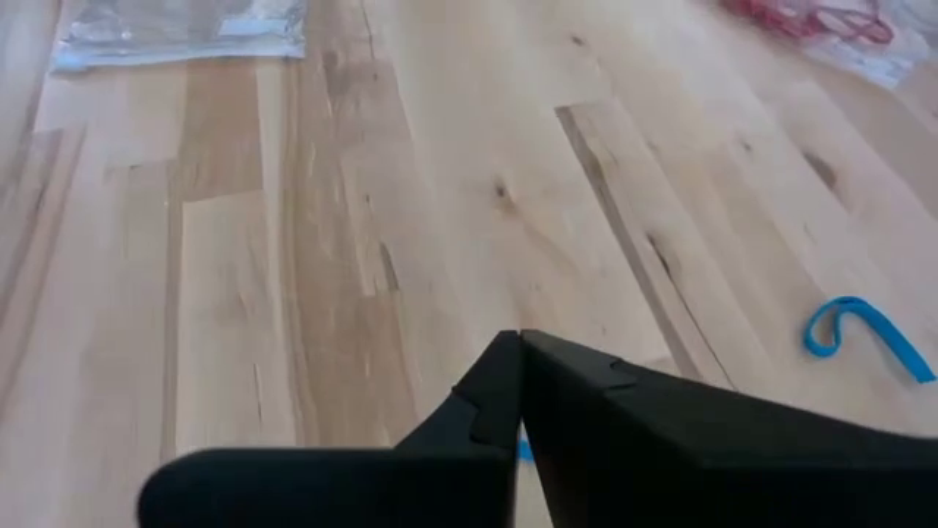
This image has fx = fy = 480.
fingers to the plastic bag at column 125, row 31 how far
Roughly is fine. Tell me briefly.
Approximately 376 millimeters.
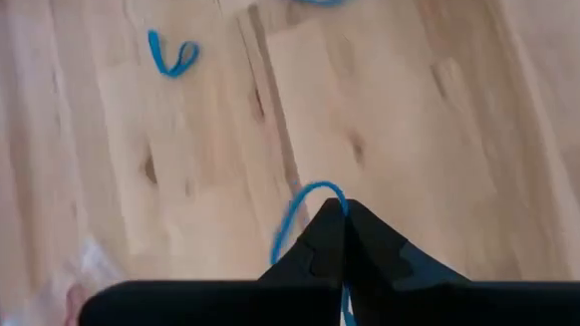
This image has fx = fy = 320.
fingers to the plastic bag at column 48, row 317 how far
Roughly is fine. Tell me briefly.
Approximately 357 millimeters.
